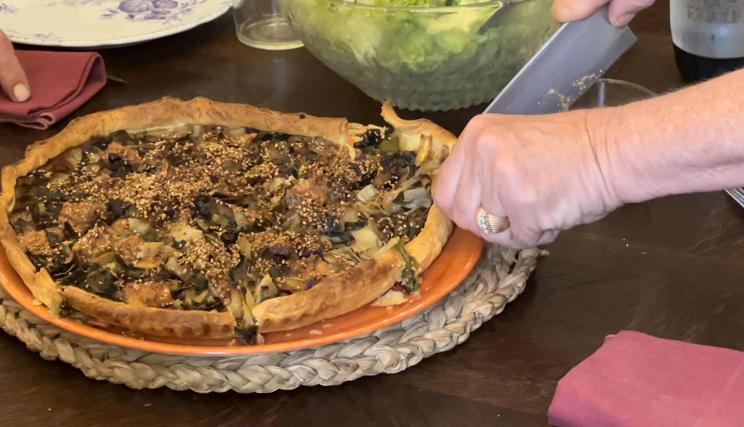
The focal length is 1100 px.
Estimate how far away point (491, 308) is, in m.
0.689
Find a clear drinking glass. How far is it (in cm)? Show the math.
Location: (611, 94)
Edges: (573, 103), (655, 93)
Size in the image = √((655 − 573)² + (103 − 93)²) = 83 px
Actual size ≈ 7.0 cm
Depth = focal length × actual size / size in the image = 1100 × 7.0 / 83 = 92.8 cm
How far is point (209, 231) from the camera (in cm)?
75.5
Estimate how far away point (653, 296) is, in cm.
70.7
